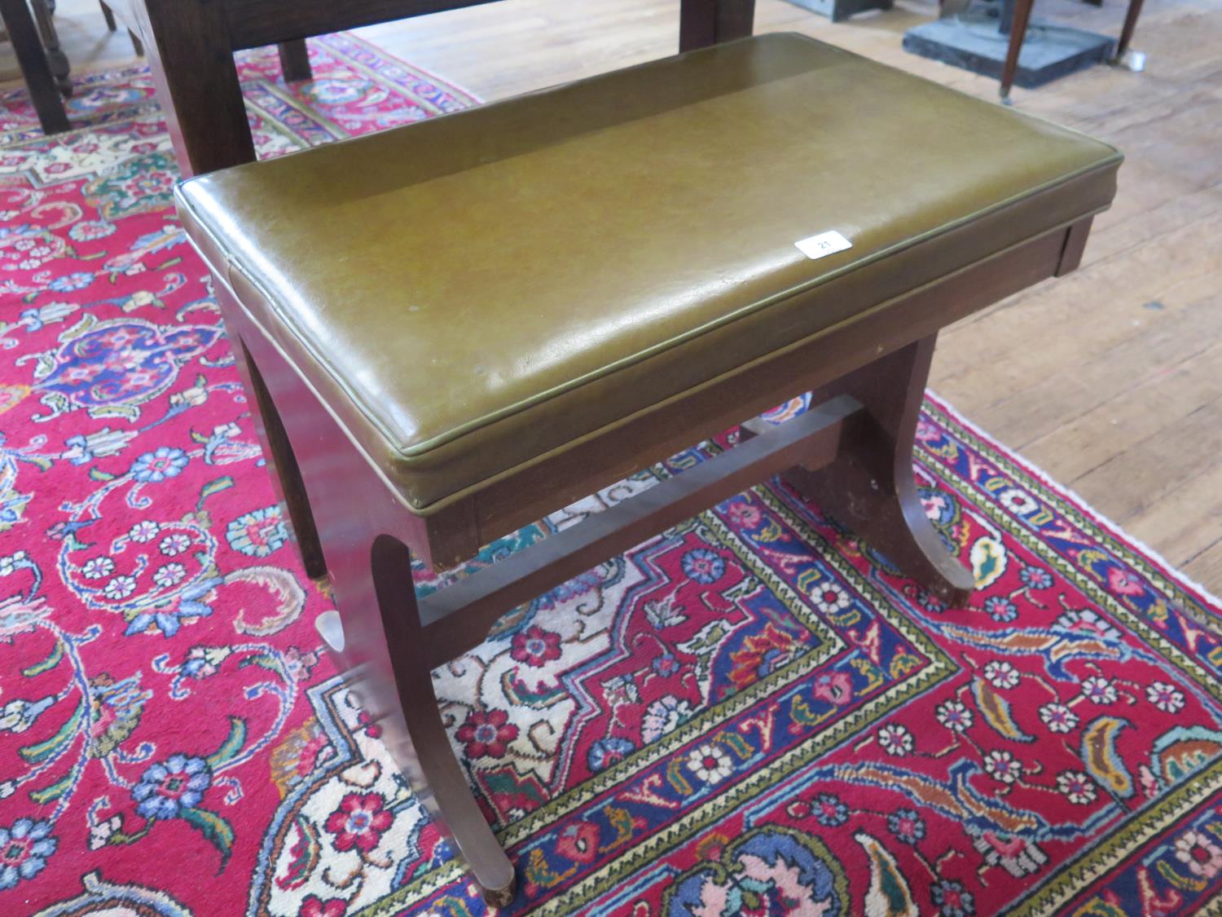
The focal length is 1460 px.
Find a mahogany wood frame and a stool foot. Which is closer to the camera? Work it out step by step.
Mahogany wood frame: at (466, 609), depth: about 100.1 cm
Stool foot: at (889, 474), depth: about 118.1 cm
Depths: 100.1 < 118.1
Closer to the camera: mahogany wood frame
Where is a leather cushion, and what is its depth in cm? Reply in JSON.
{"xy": [617, 240], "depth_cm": 86.3}
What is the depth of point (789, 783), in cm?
104.6
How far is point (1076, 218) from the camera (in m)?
0.964
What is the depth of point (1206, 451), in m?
1.338
